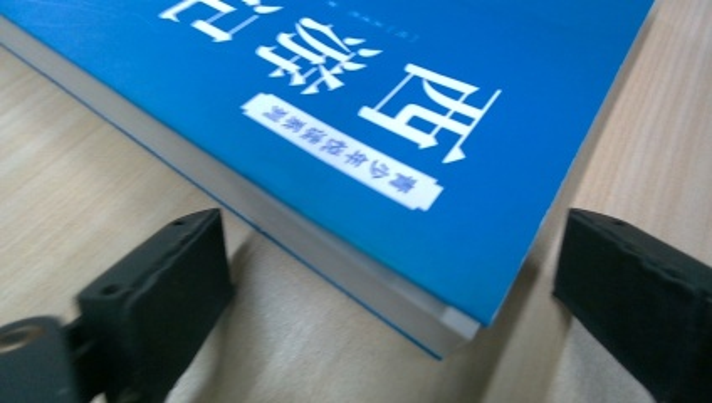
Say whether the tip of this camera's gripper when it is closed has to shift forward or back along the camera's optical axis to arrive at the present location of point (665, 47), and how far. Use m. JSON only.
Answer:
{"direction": "forward", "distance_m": 0.034}

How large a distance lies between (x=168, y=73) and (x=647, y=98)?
163 mm

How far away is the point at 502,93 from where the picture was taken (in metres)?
0.095

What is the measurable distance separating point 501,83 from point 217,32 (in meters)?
0.081

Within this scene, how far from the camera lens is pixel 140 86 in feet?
0.306

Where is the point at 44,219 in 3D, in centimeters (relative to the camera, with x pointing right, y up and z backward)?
(-9.4, -0.5, -10.8)

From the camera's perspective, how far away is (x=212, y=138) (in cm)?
8.5

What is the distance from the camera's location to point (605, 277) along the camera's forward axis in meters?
0.072

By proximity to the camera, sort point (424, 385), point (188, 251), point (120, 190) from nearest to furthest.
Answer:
point (188, 251) → point (424, 385) → point (120, 190)

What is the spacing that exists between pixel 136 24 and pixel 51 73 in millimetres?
45

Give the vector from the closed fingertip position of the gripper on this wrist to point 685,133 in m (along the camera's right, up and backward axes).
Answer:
(0.107, 0.032, -0.014)

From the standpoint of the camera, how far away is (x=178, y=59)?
0.099m

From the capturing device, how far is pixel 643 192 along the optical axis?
0.381 feet

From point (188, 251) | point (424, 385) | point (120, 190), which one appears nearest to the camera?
point (188, 251)

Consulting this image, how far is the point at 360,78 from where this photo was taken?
0.317 ft

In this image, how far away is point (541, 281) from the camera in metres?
0.102

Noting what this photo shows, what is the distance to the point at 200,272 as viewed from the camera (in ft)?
0.239

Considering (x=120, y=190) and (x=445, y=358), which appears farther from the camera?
(x=120, y=190)

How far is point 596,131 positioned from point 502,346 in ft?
0.277

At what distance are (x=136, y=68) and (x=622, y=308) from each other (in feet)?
0.412

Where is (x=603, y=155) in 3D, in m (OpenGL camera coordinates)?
(0.084, 0.016, -0.122)

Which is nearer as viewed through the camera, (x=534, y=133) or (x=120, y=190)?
(x=534, y=133)

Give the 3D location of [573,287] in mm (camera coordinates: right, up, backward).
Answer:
(49, -19, -82)

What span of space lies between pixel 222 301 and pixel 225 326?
1.6 centimetres

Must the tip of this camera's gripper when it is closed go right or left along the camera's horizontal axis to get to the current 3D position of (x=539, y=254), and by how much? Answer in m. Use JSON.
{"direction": "right", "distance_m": 0.044}

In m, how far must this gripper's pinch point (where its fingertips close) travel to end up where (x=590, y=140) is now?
0.078

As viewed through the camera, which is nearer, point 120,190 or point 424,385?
point 424,385
